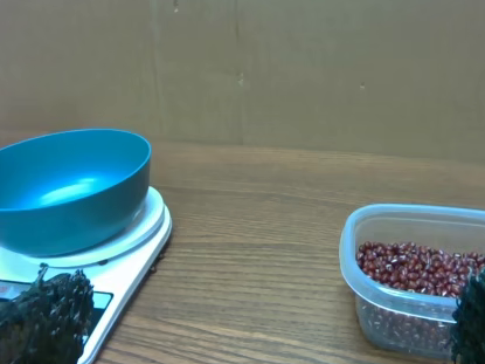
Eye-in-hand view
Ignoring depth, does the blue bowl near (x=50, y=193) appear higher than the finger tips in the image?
yes
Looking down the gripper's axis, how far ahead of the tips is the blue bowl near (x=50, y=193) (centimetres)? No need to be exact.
29cm
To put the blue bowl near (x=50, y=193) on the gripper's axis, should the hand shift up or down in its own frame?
down
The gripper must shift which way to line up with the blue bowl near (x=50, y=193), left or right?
left
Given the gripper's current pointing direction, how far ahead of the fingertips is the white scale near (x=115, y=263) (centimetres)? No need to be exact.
20cm
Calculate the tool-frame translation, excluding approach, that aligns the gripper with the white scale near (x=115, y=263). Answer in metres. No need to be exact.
left: 0.15m and down: 0.16m
